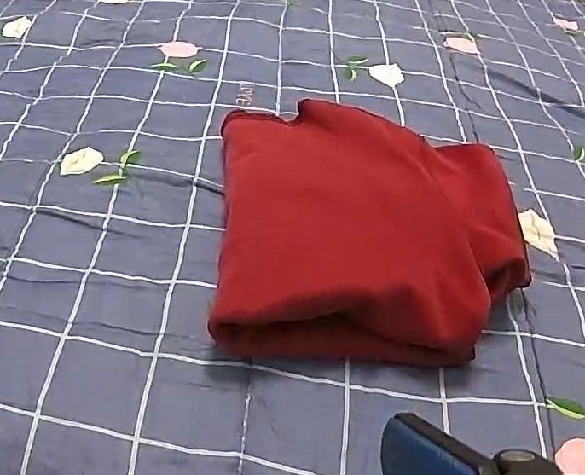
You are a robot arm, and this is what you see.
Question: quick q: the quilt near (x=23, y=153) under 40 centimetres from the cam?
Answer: no

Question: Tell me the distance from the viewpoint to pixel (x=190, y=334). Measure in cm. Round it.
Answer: around 45 centimetres

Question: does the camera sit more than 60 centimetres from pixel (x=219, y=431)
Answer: no

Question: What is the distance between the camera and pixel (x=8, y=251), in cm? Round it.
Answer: around 49 centimetres

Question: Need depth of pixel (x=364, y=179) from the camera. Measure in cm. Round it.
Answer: around 53 centimetres

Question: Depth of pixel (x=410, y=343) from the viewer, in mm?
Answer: around 427 millimetres

